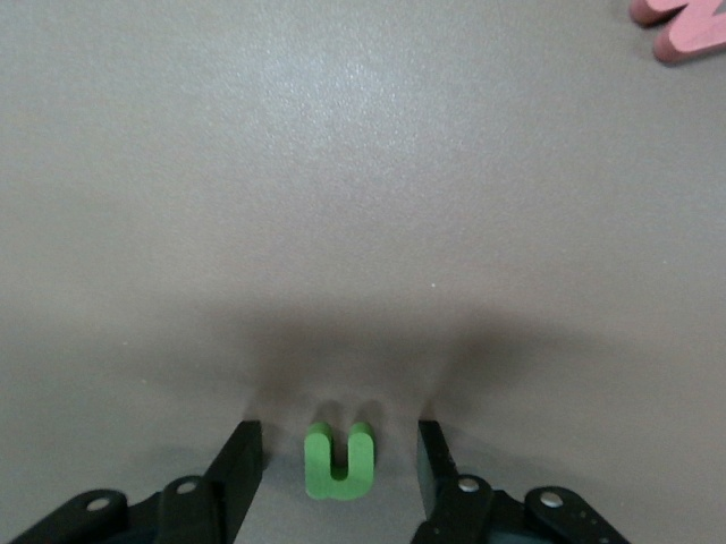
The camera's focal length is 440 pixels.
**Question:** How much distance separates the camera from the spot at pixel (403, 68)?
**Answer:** 13.7cm

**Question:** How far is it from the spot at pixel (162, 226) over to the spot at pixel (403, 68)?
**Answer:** 9.2cm

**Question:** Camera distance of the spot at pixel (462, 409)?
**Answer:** 15.2cm

